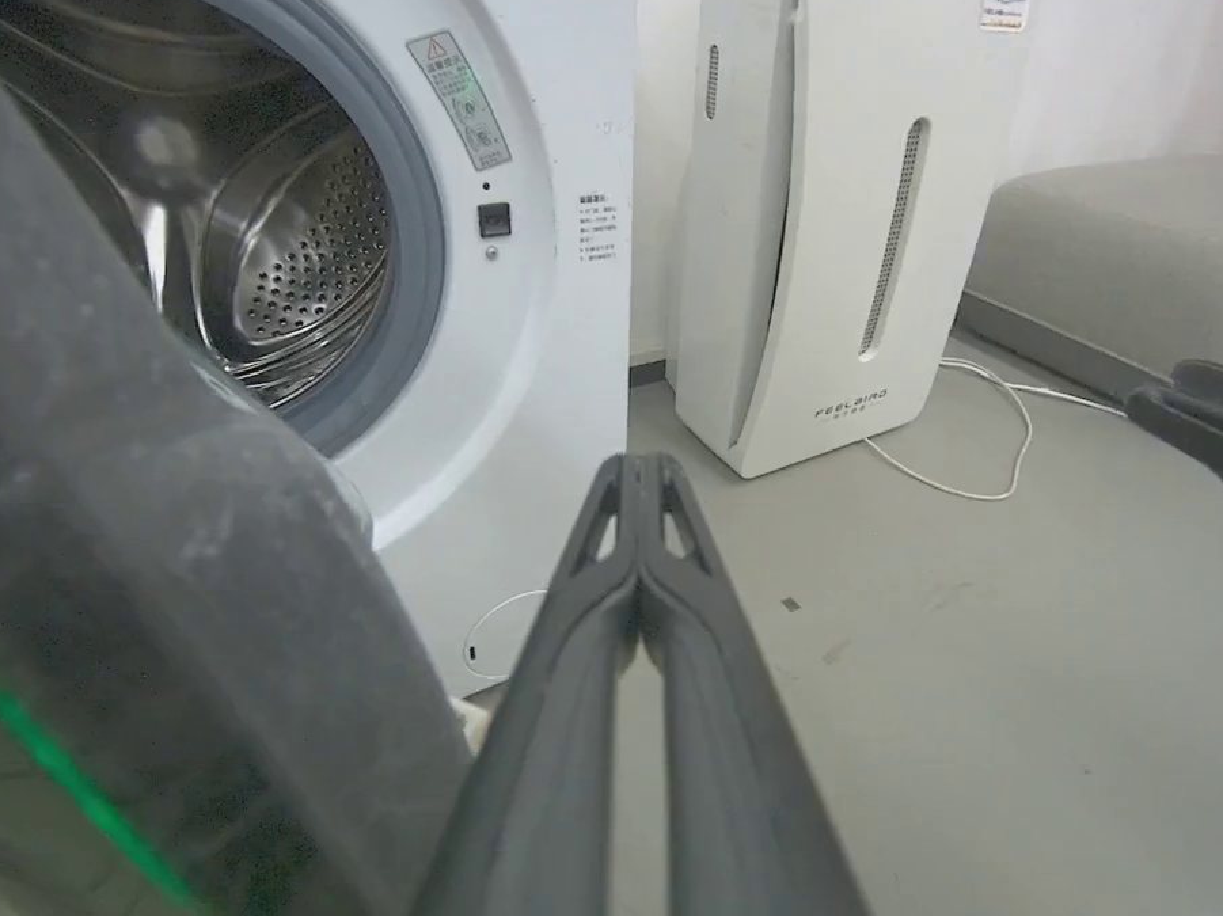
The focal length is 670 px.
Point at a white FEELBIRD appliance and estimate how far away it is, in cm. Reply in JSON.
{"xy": [857, 53], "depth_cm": 69.3}
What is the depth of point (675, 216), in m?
1.07
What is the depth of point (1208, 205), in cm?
124.6
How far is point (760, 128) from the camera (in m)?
0.75
